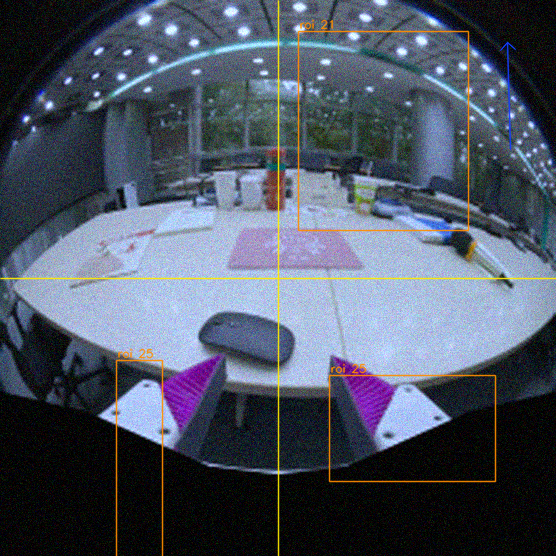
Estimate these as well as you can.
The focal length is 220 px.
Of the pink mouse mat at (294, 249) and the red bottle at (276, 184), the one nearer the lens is the pink mouse mat.
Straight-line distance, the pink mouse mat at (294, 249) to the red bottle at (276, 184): 34.0 centimetres.
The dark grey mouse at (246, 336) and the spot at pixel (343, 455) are 87.8 centimetres apart.
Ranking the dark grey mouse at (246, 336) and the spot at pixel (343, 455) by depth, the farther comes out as the spot at pixel (343, 455).
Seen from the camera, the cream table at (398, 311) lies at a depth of 29.1 centimetres.
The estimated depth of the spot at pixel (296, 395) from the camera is 20.4 centimetres.
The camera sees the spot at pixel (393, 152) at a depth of 449.1 centimetres.
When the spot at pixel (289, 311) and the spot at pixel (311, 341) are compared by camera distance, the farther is the spot at pixel (289, 311).
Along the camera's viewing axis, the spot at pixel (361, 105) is 385.9 centimetres out.
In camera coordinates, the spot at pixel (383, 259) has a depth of 43.5 centimetres.
